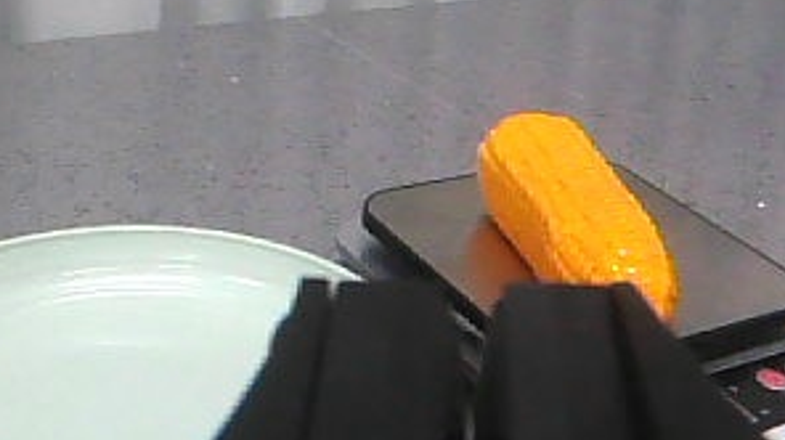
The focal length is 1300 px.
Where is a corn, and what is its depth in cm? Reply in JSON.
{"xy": [558, 194], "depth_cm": 47.0}
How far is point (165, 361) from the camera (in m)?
0.453
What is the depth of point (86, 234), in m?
0.490
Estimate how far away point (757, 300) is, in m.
0.473
